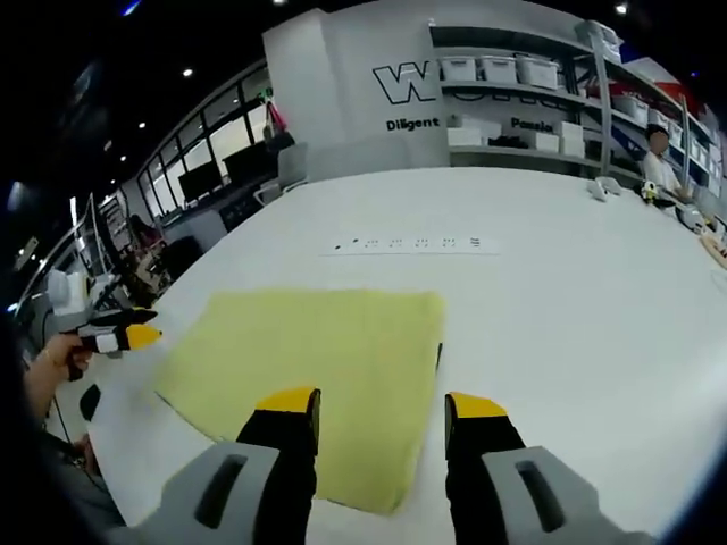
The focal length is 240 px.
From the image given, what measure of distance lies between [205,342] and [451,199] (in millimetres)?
559

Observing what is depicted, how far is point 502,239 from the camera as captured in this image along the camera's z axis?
0.344m

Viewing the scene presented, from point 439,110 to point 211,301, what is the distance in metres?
2.489

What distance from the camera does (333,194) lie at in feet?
2.363

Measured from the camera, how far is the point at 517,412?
0.480 ft

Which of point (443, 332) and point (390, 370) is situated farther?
point (443, 332)

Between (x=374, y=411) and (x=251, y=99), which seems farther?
(x=251, y=99)

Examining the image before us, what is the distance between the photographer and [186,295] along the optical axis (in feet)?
1.319

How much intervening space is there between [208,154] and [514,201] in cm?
465.8

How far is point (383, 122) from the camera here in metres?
2.067

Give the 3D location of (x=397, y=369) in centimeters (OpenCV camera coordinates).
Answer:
(1.8, 7.5, 20.1)

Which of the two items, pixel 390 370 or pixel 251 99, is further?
pixel 251 99

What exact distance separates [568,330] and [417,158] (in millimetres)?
2482

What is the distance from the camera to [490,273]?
0.937 feet

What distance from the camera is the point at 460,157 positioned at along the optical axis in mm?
1996

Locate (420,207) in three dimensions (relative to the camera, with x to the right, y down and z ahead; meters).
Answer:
(0.096, -0.168, 0.499)

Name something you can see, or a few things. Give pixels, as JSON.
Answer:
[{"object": "person", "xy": [657, 159]}]

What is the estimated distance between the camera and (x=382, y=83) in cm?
179.6
